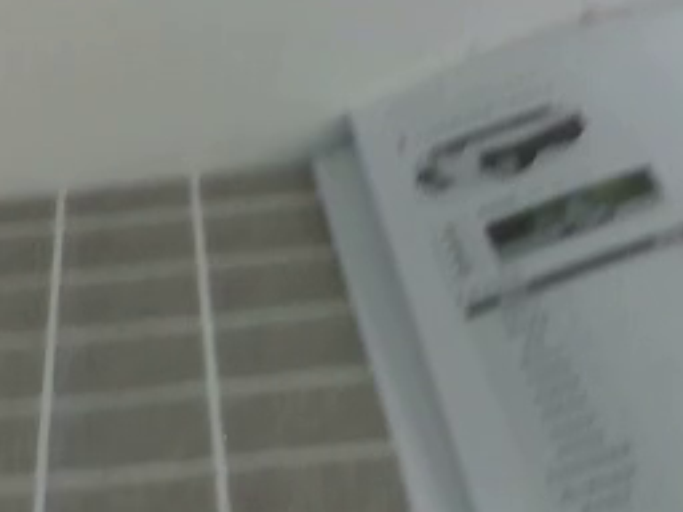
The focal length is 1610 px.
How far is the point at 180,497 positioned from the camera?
43.3 centimetres

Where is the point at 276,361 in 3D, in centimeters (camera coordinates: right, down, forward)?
(-2.0, 3.2, 49.1)

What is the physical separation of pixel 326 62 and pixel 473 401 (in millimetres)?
171

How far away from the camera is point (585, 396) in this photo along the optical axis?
440 millimetres

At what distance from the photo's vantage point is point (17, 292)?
53.8 centimetres

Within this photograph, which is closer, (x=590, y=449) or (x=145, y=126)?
(x=590, y=449)

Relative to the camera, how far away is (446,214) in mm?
530

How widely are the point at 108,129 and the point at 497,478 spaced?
0.227m

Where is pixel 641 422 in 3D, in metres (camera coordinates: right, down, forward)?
(0.079, 0.044, 0.424)

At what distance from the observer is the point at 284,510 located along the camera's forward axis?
42.5 centimetres

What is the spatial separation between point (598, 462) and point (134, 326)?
167 millimetres

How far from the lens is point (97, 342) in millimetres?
508

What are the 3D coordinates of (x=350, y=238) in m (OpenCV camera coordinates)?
(0.003, -0.006, 0.550)

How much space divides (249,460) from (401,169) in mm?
150

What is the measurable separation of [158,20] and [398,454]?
19.8 cm

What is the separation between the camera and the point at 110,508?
16.94 inches

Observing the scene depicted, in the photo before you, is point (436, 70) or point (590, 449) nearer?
point (590, 449)

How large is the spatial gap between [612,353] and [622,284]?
0.094 ft

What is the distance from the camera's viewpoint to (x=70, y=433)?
0.464 metres

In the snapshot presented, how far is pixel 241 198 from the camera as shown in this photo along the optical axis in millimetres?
585
